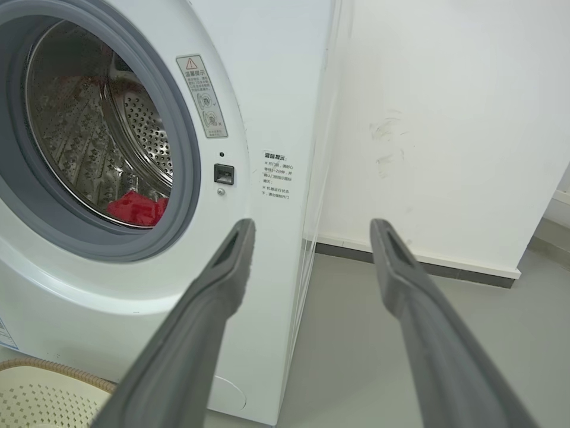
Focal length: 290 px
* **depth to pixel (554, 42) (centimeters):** 64.3
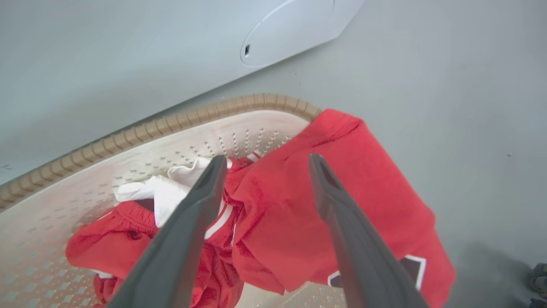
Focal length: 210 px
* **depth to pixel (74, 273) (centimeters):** 19.5
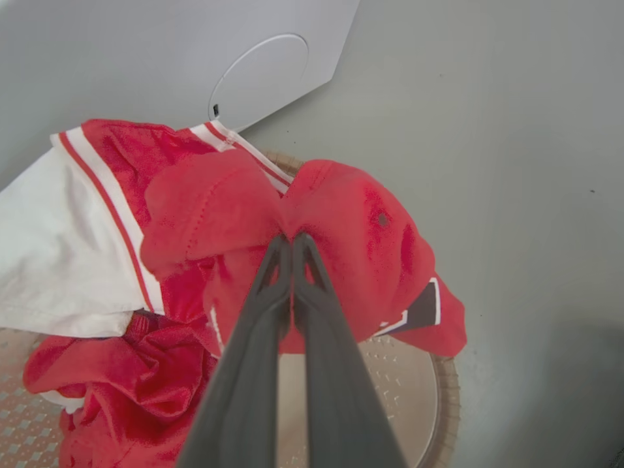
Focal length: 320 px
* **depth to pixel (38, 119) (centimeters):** 18.5
